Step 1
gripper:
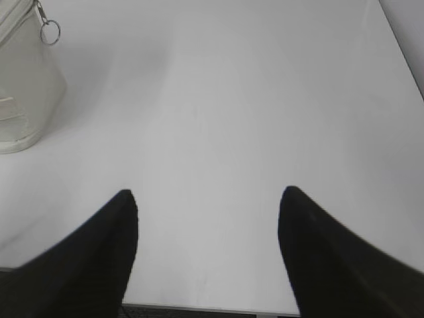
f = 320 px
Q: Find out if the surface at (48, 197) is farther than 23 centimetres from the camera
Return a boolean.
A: true
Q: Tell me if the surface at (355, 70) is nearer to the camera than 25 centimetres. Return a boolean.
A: false
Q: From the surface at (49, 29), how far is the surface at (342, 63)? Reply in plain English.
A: Somewhere around 47.1 centimetres.
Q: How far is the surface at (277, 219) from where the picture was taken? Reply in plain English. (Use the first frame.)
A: About 35.3 centimetres from the camera.
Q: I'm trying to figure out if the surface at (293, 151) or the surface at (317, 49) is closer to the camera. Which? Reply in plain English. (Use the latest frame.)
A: The surface at (293, 151), it seems.
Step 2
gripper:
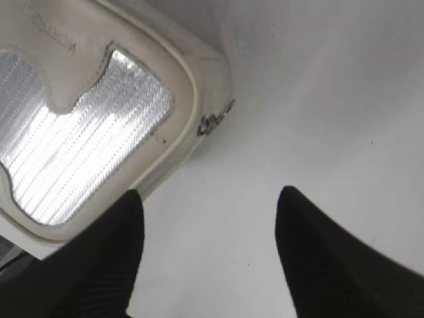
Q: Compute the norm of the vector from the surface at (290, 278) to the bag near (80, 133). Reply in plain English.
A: About 12.9 centimetres, straight-line.
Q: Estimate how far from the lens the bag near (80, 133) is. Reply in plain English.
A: Approximately 17.5 centimetres.
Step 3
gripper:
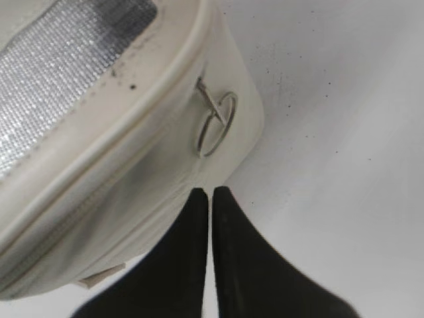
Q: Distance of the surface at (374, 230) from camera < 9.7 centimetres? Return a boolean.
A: false
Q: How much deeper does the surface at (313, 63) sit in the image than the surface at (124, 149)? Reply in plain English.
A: Just about 12.5 centimetres.
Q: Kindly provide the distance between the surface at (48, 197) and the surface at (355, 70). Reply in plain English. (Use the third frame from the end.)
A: Looks like 45.1 centimetres.
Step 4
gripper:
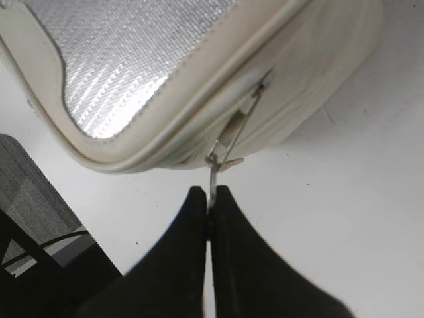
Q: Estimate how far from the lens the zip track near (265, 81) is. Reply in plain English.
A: 11.0 centimetres.
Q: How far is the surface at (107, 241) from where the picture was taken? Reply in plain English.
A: I'd estimate 30.9 centimetres.
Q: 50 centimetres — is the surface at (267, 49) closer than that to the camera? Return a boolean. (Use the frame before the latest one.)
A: true
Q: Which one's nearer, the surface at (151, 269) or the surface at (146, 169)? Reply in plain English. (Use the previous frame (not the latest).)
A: Pretty sure it's the surface at (151, 269).
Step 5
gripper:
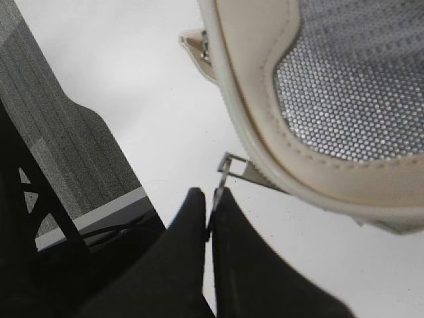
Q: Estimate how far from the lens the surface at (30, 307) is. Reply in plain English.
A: 37.4 centimetres or so.
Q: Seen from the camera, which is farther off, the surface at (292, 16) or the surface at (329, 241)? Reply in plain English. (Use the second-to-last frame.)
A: The surface at (329, 241) is farther.
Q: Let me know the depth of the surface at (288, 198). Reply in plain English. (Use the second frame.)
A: Looks like 10.6 centimetres.
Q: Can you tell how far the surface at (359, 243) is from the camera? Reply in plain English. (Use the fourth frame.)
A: Roughly 20.9 centimetres.
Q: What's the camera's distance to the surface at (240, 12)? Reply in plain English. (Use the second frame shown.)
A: It's 27.0 centimetres away.
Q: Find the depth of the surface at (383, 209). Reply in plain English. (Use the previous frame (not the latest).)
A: About 20.2 centimetres from the camera.
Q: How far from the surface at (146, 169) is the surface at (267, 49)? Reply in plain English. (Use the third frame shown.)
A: Roughly 14.6 centimetres.
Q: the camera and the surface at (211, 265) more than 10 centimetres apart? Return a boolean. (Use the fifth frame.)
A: true
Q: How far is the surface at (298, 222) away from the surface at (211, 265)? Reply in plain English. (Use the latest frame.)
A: Estimated: 8.1 centimetres.
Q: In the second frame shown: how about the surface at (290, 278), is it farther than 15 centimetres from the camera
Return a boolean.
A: false
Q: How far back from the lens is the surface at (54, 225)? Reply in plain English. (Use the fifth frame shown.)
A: 50.5 centimetres from the camera.
